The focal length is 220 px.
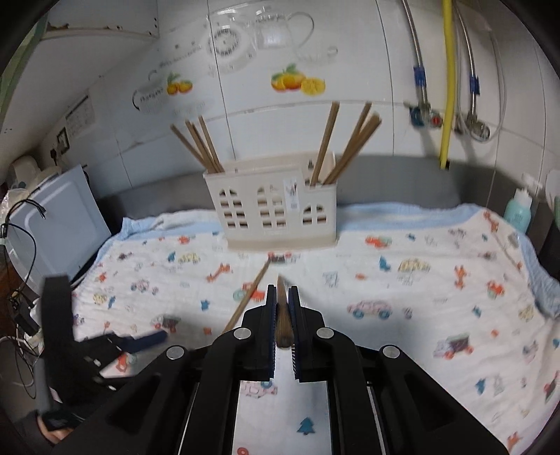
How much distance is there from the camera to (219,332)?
244 millimetres

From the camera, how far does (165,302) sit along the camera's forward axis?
291mm

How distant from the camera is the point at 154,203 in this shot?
0.482 meters

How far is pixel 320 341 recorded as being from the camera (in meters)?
0.075

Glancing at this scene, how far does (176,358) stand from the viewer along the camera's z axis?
6.2 centimetres

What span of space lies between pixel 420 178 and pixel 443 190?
0.241ft

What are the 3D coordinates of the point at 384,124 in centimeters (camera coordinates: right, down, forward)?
(20.6, -22.2, 34.4)

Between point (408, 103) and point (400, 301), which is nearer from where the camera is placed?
point (400, 301)

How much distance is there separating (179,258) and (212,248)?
6.8cm

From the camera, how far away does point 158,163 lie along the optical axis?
446mm

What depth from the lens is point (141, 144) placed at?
0.416m

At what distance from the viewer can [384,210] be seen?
1.331ft

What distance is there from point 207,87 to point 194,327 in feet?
1.410

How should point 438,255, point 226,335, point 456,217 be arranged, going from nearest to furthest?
point 226,335
point 438,255
point 456,217

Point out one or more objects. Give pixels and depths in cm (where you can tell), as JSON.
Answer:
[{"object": "holder", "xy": [276, 209], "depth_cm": 31.4}, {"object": "white appliance", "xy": [59, 224]}, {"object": "teal bottle", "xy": [517, 209]}, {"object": "yellow pipe", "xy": [449, 87]}]

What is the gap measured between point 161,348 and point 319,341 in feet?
0.821

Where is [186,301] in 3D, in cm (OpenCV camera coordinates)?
(-13.9, 9.5, 29.0)

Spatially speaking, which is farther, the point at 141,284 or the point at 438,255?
the point at 141,284
